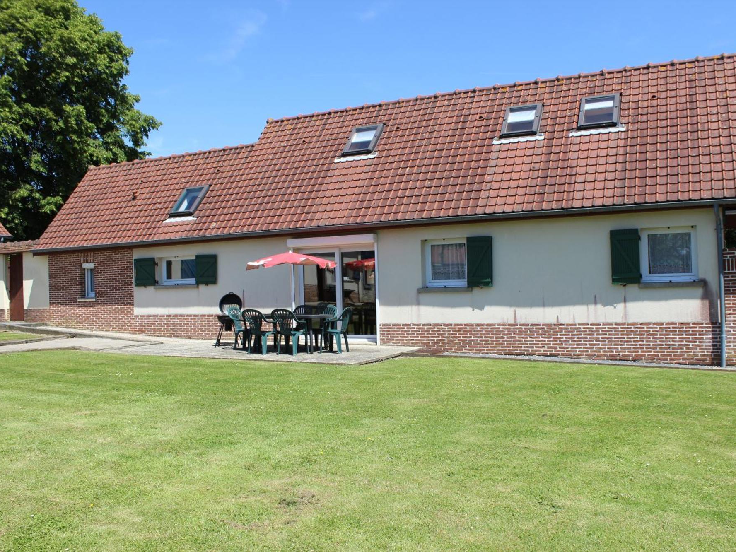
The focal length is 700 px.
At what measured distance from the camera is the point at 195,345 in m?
15.6

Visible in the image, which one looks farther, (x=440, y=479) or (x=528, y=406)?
(x=528, y=406)

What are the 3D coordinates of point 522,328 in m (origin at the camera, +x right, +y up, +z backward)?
(2.99, -1.01, -13.59)

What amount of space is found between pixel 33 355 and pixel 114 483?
9.20m

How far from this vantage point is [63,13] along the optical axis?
2943 centimetres

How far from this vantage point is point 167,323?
17.7 metres

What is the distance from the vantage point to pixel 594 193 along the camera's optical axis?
1301 centimetres

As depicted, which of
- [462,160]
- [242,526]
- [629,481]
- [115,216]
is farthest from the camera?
[115,216]

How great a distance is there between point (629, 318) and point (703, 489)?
8.10 meters

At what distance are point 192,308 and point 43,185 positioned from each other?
637 inches

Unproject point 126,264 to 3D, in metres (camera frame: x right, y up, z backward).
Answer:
(-6.27, 0.29, -18.43)

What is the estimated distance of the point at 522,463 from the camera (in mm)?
5715

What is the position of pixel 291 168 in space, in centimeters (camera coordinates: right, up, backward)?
(-191, 268, -1760)

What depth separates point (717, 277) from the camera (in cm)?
1209

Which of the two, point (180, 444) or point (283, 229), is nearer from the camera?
point (180, 444)

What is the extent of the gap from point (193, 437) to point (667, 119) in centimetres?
1164

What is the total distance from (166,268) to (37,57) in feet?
50.0

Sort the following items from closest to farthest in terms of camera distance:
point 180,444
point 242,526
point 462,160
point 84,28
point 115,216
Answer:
1. point 242,526
2. point 180,444
3. point 462,160
4. point 115,216
5. point 84,28

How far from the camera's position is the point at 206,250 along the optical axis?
56.2 feet

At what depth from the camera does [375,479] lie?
5320mm

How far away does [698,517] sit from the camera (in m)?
4.51

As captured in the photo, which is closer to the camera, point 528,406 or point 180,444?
point 180,444

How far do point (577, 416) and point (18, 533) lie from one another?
5390 mm
